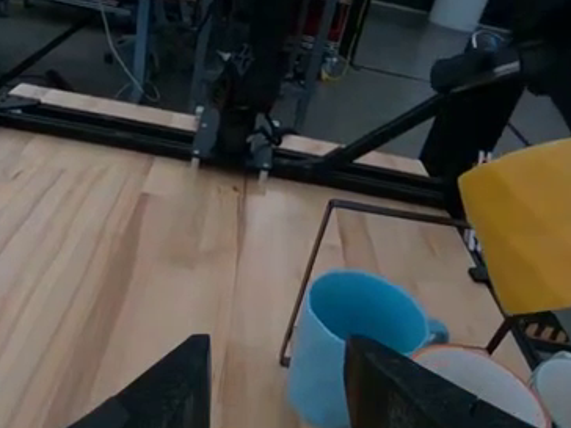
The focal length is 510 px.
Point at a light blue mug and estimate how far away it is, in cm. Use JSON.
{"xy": [356, 306], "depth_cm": 41.2}
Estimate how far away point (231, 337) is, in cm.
51.6
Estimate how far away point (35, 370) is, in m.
0.441
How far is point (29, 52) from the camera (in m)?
3.591
